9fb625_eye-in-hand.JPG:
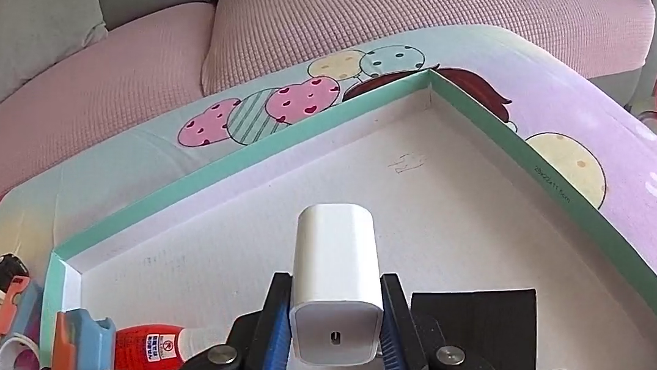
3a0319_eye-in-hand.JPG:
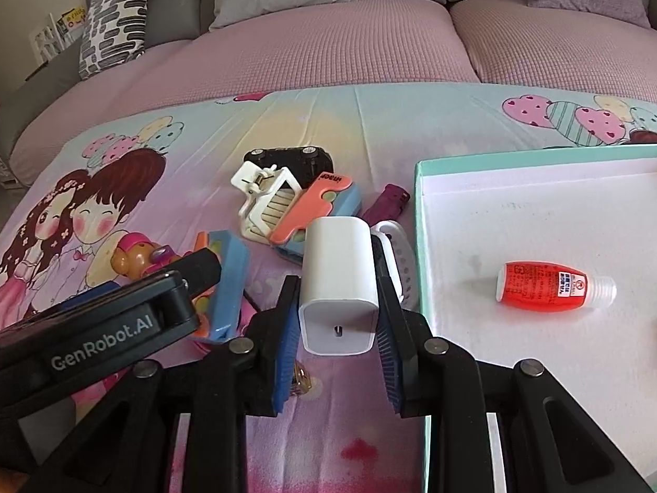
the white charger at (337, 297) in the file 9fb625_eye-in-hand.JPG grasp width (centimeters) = 2.6
